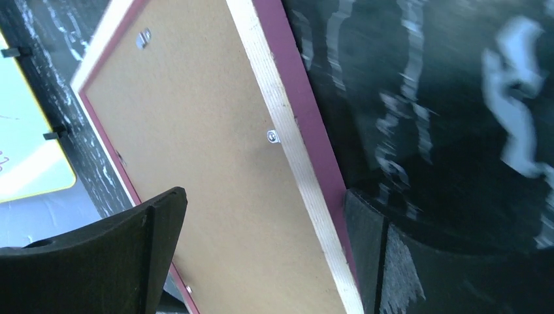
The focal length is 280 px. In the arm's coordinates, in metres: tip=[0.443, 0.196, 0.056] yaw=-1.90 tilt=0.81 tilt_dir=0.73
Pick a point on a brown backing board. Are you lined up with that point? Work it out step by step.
Brown backing board: at (176, 98)
Going straight down, the gripper lands at: (292, 174)
Gap right in the image ~ -0.117 m
Gap up in the image ~ 0.023 m
Image right, in the arm's axes = (cos(yaw), sin(yaw)) = (cos(-1.90), sin(-1.90)) = (-0.323, -0.946)
Image up, in the arm's axes = (-sin(yaw), cos(yaw)) = (0.946, -0.323)
Move = gap right * image right + gap up * image up = -0.117 * (-0.323, -0.946) + 0.023 * (0.946, -0.323) = (0.060, 0.103) m
Target = tip + move = (0.443, 0.196) + (0.060, 0.103) = (0.503, 0.299) m
Distance to move = sqrt(0.060**2 + 0.103**2) = 0.119 m
Lined up (within 0.02 m)? 0.119 >= 0.02, so no
